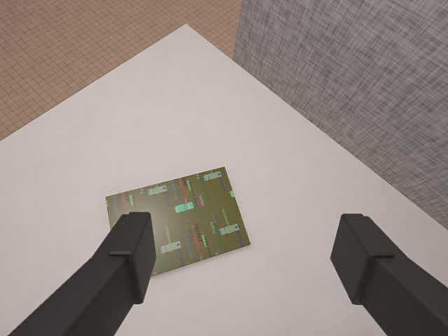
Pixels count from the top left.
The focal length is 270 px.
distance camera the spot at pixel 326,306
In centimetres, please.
Close to 38.2 cm.

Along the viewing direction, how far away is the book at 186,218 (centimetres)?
Roughly 40.3 cm from the viewpoint.

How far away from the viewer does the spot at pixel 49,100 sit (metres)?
Depth: 1.321 m.

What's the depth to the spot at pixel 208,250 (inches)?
It's about 15.3 in away.

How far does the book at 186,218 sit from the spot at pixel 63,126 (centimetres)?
26.6 cm

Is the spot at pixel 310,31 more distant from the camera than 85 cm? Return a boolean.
False

